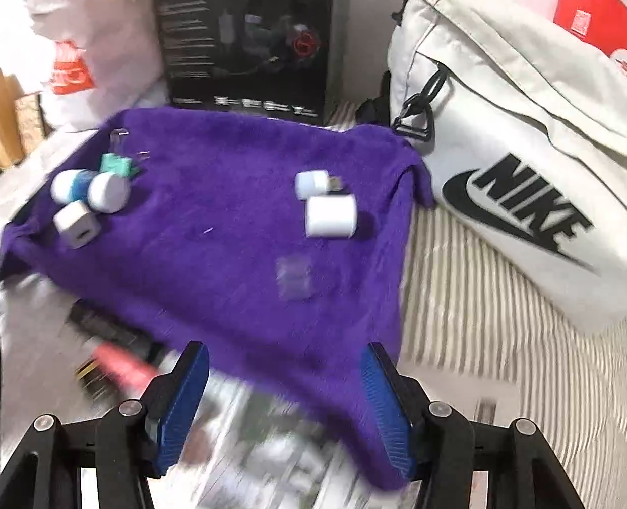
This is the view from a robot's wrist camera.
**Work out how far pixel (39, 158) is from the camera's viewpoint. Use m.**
0.306 meters

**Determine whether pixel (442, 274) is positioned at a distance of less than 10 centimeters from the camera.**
no

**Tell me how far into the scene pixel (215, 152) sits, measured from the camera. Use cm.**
28.3 centimeters

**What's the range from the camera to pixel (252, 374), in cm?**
13.7 centimeters

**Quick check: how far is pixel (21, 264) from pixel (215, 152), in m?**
0.220 meters

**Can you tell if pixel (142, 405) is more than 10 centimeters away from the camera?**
no

